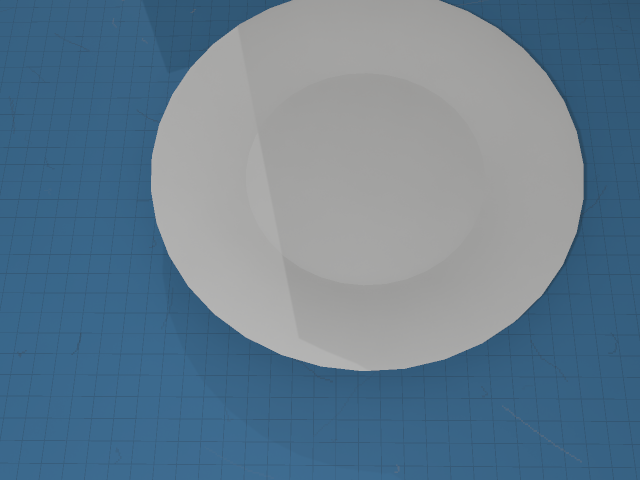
Input: Say whether the plate at x=367, y=181 is located less than 20 centimetres from the camera that shot this. Format: JSON
Output: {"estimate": false}
Input: Estimate depth: the spot at x=427, y=43. [cm] No need to be exact. Format: JSON
Output: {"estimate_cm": 44}
Input: How far apart are the plate at x=367, y=181 and the spot at x=427, y=43 in real space, point to point? [cm] No need to be exact. Format: JSON
Output: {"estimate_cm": 8}
Input: Estimate depth: the spot at x=261, y=181. [cm] No need to be exact. Format: JSON
Output: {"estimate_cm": 42}
Input: Range to the spot at x=468, y=278? [cm] No need to be exact. Format: JSON
Output: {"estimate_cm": 39}
